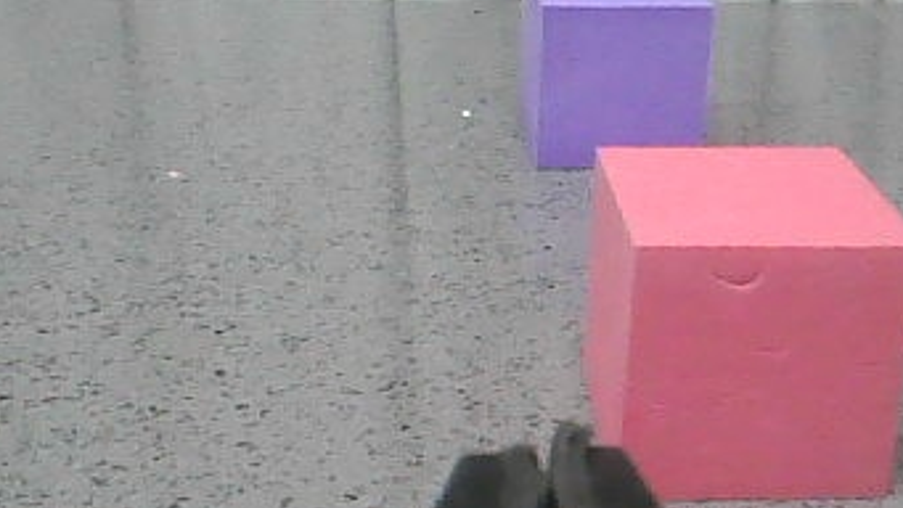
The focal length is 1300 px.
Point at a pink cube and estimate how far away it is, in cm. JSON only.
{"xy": [758, 273], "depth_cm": 25.5}
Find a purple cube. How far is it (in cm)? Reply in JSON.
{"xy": [618, 43], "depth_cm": 44.7}
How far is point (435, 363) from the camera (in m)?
0.331
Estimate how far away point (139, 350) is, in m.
0.333
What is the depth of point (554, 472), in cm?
11.7
